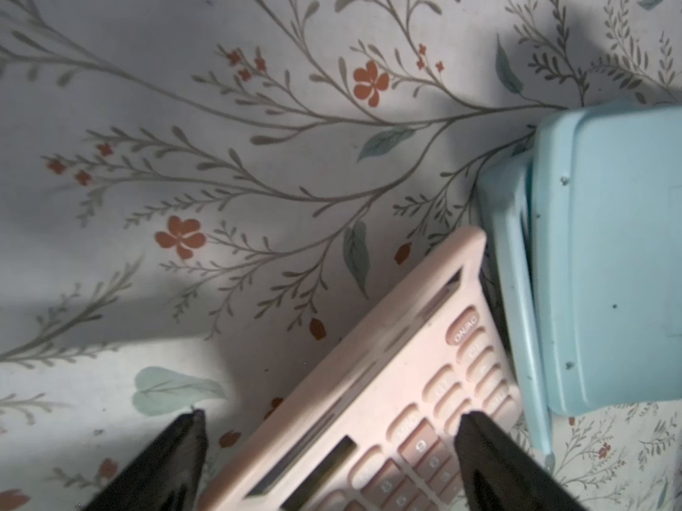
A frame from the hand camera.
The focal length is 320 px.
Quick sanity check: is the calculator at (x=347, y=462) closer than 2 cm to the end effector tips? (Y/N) N
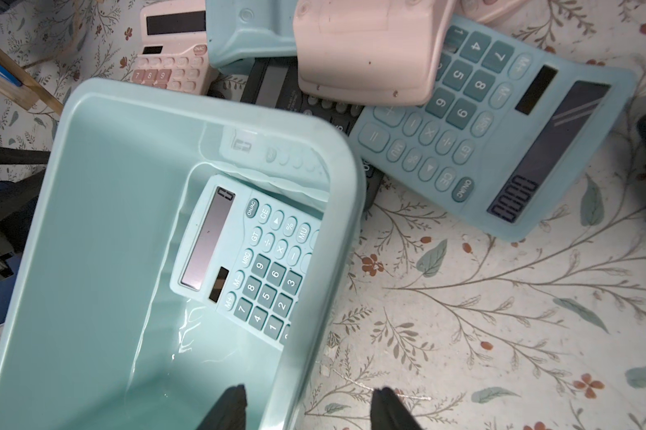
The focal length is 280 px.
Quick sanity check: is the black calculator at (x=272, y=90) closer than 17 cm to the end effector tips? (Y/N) N
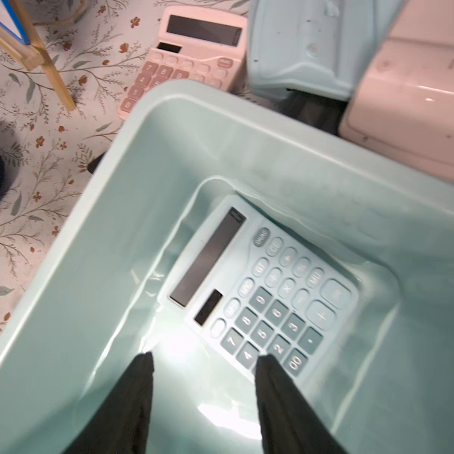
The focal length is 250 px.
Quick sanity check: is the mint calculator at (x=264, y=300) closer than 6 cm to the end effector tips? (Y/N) N
